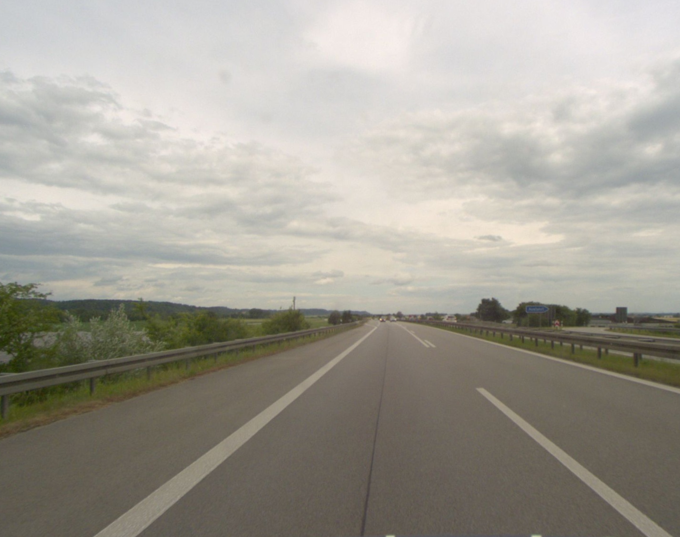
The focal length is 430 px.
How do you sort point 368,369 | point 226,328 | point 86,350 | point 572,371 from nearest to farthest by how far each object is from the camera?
point 572,371, point 368,369, point 86,350, point 226,328

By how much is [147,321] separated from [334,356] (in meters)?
9.61

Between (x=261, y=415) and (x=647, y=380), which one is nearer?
(x=261, y=415)

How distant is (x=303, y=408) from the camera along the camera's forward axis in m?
7.75

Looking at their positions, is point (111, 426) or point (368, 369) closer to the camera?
point (111, 426)

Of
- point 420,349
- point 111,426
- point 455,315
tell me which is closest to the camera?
point 111,426

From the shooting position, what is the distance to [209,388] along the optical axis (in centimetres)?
1044

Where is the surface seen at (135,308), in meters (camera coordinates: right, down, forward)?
(-9.25, 1.95, 21.28)

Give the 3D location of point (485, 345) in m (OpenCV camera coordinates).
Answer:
(7.83, 4.05, 21.88)

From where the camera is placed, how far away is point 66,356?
49.3 ft

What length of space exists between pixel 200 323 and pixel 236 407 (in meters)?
15.7

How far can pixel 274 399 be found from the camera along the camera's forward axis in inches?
347

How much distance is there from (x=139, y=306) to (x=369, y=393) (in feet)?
52.5

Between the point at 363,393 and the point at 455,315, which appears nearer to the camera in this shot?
the point at 363,393

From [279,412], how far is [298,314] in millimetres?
31166

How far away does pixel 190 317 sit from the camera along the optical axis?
23.4m

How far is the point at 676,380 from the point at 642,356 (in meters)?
0.90

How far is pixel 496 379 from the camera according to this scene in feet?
34.1

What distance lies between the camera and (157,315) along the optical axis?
21.4m

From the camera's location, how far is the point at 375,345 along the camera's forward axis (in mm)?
23339

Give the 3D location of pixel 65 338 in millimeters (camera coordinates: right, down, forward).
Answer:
(-8649, 2341, 14894)

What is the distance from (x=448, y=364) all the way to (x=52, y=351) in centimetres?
1133

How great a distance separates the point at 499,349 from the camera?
19033 millimetres
